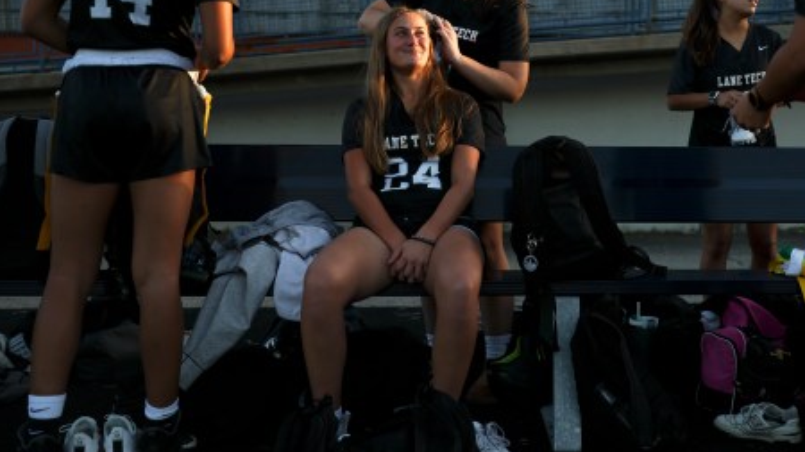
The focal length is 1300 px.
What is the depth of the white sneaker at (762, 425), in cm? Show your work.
Edge pixels: (713, 420), (800, 424)
Actual span across the line of sight ≈ 28.0 cm
Apparent span = √((800 − 713)² + (424 − 420)²) = 87 px
Depth = focal length × actual span ÷ apparent span = 1300 × 28.0 ÷ 87 = 418.4 cm
